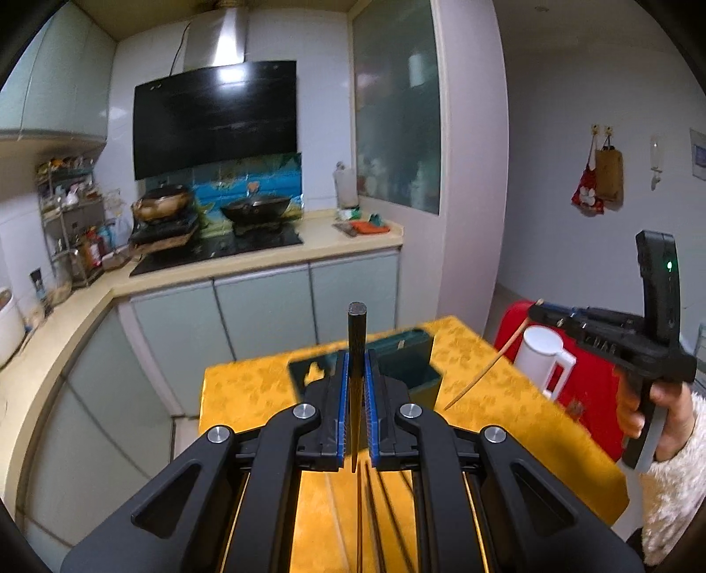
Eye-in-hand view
The estimated depth of the surface at [441, 285] from the camera is 91.7 cm.
The estimated depth of the surface at [266, 284] from the camera is 96.5 cm.
The estimated depth of the surface at [234, 394] from the camera is 48.3 cm.
